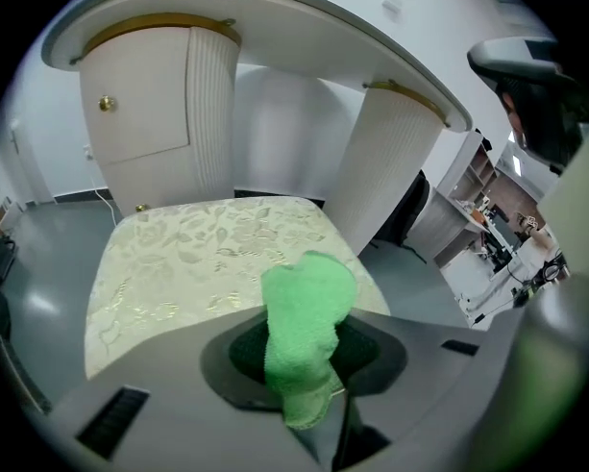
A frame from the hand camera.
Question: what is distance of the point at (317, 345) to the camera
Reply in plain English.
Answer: Its depth is about 7.4 cm.

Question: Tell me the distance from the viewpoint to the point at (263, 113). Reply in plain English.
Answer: Close to 53.4 cm.

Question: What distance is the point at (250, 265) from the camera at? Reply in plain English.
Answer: It's 13.5 cm away.

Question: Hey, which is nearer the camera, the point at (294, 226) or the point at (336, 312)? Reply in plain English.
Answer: The point at (336, 312) is the nearer one.

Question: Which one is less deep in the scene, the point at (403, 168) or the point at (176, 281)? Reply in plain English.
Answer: The point at (176, 281) is the nearer one.

